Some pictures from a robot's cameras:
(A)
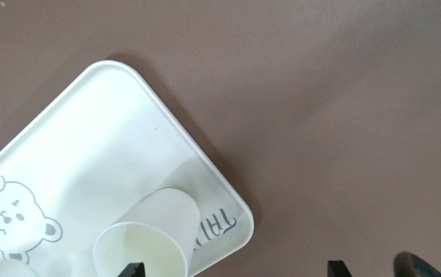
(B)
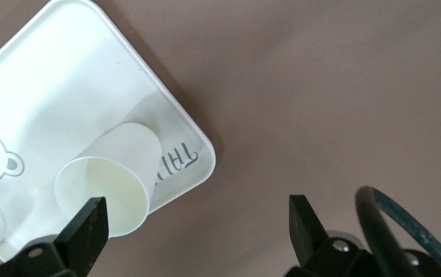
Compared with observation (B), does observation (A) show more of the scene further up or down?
up
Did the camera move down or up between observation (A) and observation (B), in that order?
down
